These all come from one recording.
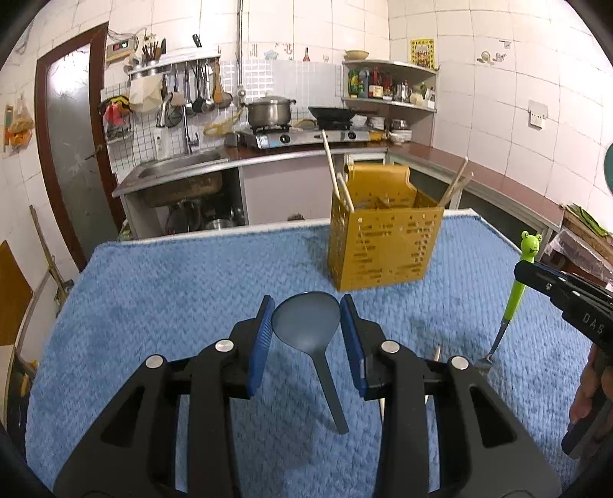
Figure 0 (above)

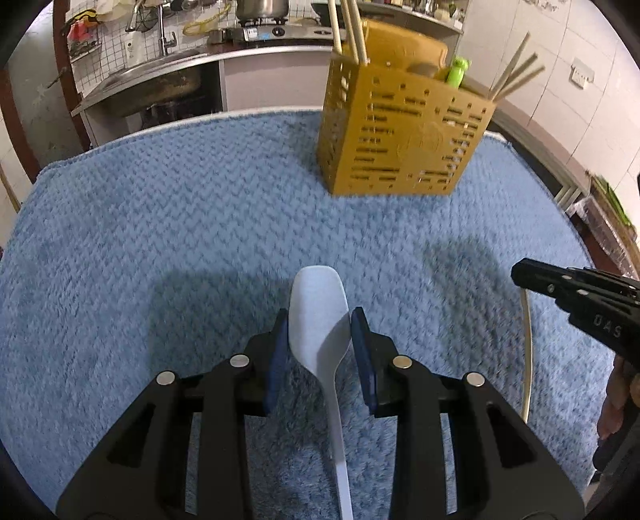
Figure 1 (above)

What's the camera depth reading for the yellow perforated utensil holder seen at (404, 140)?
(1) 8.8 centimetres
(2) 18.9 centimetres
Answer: (2) 18.9 centimetres
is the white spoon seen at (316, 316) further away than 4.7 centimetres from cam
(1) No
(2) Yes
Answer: (2) Yes
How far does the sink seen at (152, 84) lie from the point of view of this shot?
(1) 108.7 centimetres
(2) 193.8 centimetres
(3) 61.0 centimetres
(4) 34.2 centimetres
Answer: (3) 61.0 centimetres
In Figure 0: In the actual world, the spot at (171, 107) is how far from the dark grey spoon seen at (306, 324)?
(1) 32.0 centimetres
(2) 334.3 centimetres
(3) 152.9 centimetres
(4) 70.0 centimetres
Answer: (3) 152.9 centimetres
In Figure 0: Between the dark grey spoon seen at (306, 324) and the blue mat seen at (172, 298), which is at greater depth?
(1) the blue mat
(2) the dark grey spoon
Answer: (1) the blue mat
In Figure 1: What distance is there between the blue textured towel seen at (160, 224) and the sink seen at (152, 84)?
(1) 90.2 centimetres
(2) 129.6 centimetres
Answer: (1) 90.2 centimetres
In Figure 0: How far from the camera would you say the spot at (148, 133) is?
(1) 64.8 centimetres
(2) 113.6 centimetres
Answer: (2) 113.6 centimetres
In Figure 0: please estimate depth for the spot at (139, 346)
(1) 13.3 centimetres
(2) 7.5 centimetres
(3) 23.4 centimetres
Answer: (3) 23.4 centimetres
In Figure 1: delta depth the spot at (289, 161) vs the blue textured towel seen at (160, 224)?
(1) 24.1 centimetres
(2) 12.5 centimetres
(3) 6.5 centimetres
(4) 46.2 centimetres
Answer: (3) 6.5 centimetres
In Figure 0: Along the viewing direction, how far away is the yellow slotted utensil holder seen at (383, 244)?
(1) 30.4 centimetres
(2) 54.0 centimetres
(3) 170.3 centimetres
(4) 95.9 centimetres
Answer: (1) 30.4 centimetres
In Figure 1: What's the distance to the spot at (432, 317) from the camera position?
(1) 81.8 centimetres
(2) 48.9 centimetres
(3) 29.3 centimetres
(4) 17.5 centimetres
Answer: (4) 17.5 centimetres
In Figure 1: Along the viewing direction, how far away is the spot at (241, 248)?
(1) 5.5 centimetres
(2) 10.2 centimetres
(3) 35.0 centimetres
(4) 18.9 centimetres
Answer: (4) 18.9 centimetres
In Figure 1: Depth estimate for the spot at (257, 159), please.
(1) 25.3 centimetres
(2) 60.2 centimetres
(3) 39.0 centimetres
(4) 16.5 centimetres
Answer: (1) 25.3 centimetres
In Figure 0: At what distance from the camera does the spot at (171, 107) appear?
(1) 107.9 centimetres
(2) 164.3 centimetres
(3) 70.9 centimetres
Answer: (1) 107.9 centimetres
